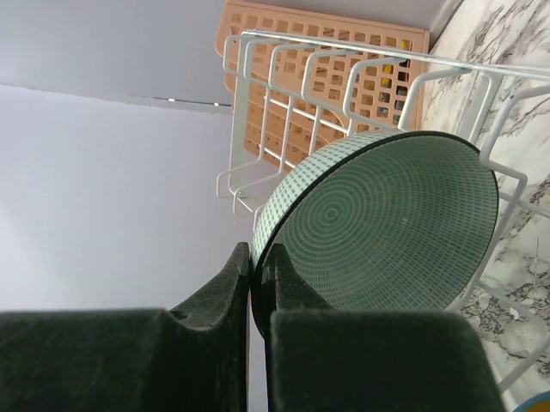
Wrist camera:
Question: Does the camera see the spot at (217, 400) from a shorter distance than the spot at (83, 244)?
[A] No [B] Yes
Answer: B

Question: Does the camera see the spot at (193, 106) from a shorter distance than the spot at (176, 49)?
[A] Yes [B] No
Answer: B

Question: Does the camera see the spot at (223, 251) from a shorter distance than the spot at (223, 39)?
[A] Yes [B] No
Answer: B

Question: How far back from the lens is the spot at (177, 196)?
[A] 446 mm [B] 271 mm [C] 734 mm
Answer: C

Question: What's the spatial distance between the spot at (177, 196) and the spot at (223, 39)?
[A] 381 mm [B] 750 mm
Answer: A

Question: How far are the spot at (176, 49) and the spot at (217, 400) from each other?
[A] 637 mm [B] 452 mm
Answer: A

